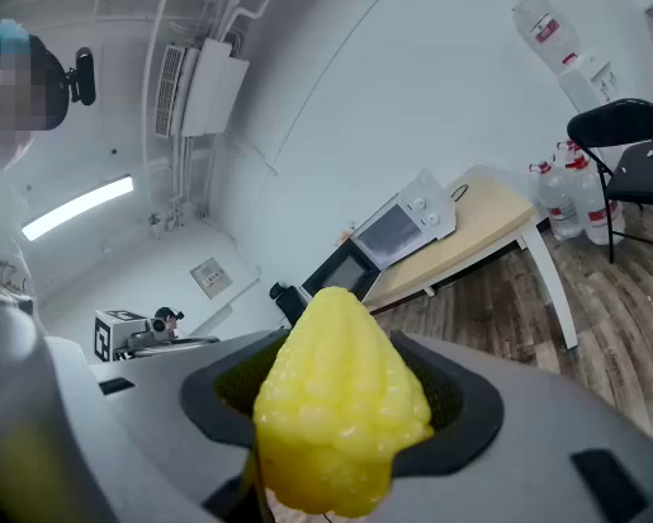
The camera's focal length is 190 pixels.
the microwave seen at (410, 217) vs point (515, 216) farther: microwave seen at (410, 217)
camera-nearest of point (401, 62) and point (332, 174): point (401, 62)
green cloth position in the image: not visible
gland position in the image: not in this picture
